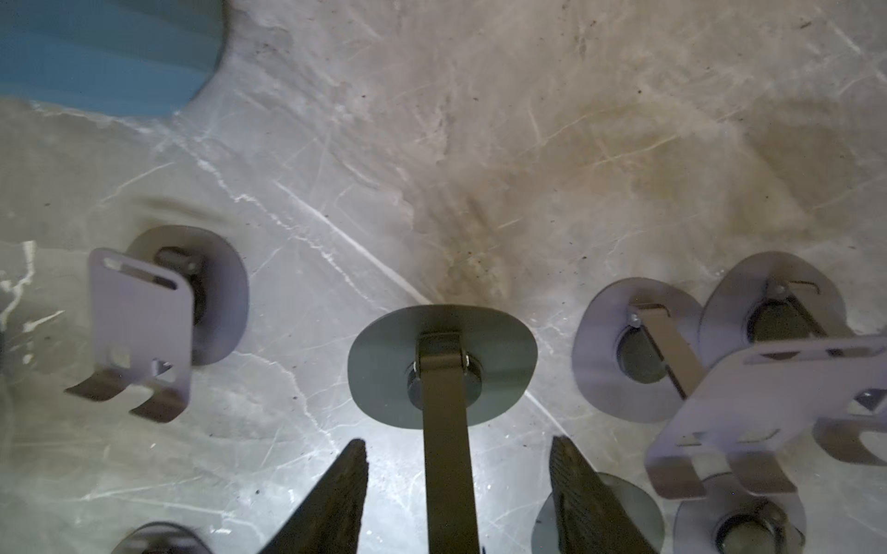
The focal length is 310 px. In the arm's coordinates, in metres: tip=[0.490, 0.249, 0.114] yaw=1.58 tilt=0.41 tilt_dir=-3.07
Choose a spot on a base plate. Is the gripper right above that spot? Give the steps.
Base plate: at (645, 402)
Spot straight below the gripper: (459, 353)
Offset right in the picture ~ 0.119 m
Offset up in the picture ~ -0.029 m
Picture right, in the arm's axes = (cos(yaw), sin(yaw)) = (cos(1.58), sin(1.58)) = (-0.009, 1.000)
Picture up, in the arm's axes = (-sin(yaw), cos(yaw)) = (-1.000, -0.009)
Move = offset right * picture right + offset up * picture up = 0.119 * (-0.009, 1.000) + (-0.029) * (-1.000, -0.009) = (0.028, 0.119) m
New position = tip + move = (0.490, 0.249) + (0.028, 0.119) = (0.518, 0.368) m
Distance to move = sqrt(0.028**2 + 0.119**2) = 0.122 m
Lined up (within 0.02 m)? 0.122 >= 0.02, so no
